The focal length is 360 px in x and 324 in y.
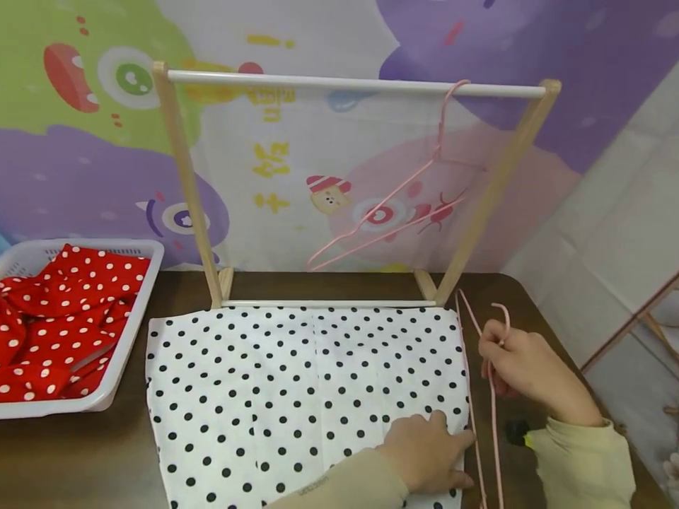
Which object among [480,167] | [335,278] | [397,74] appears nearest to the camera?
[397,74]

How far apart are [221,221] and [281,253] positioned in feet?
0.470

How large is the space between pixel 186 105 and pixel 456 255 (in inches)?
19.41

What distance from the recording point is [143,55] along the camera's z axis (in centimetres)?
40.8

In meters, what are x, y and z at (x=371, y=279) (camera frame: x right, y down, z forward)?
(0.080, 0.069, 0.906)

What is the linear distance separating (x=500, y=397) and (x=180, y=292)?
57.1cm

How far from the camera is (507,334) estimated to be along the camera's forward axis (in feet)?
1.421

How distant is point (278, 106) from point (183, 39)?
0.436 ft

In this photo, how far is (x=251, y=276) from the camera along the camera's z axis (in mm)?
760

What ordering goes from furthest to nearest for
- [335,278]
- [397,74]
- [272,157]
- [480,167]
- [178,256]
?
[335,278] → [178,256] → [480,167] → [272,157] → [397,74]

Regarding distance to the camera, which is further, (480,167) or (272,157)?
(480,167)

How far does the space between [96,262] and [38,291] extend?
98mm

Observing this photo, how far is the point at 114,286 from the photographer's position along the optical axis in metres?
0.606

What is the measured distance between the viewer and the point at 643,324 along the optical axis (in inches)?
20.59

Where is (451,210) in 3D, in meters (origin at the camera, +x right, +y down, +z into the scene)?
(0.202, -0.088, 0.660)

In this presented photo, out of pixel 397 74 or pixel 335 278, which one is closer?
pixel 397 74

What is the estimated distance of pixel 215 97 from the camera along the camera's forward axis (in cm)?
44.7

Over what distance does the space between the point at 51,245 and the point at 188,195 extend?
0.370 m

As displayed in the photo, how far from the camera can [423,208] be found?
0.627 m

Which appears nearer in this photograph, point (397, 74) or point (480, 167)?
point (397, 74)

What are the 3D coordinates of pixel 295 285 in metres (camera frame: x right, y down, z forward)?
(-0.101, 0.080, 0.809)

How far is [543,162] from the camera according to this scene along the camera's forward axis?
614 mm

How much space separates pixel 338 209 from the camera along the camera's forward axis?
2.018 ft
